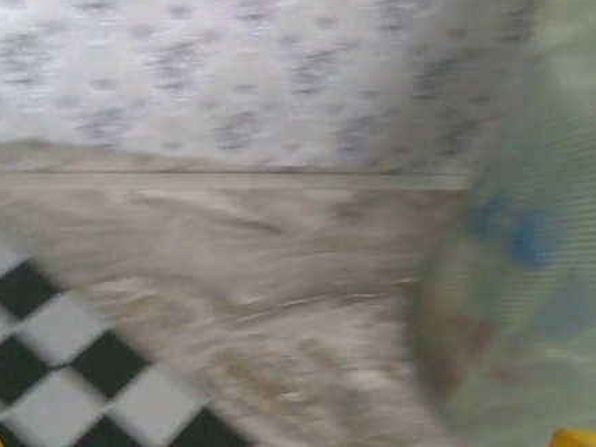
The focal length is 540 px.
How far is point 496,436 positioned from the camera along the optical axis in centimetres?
37.0

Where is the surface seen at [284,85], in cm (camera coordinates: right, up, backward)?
(-1.2, 11.8, -47.5)

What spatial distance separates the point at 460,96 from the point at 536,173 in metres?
0.271

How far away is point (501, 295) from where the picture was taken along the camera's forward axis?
0.318m

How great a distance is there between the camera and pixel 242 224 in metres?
0.472

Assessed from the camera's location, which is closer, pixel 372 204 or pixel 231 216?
pixel 231 216

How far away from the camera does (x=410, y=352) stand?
1.383ft

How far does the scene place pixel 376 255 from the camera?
48.3 cm

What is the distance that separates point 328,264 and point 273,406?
13.9 cm

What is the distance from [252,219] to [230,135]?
0.084 metres

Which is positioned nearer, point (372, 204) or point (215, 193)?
point (215, 193)

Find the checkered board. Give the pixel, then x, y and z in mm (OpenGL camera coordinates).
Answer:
[25, 411], at (-154, -106, -288)

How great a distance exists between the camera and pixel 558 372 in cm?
30.3

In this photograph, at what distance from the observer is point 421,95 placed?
0.519 meters

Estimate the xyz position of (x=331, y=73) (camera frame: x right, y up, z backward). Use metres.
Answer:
(0.028, 0.128, -0.476)

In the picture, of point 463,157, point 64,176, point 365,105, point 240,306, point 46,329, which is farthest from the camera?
point 463,157

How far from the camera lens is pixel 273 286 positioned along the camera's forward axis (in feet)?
1.425

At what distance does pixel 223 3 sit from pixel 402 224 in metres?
0.249
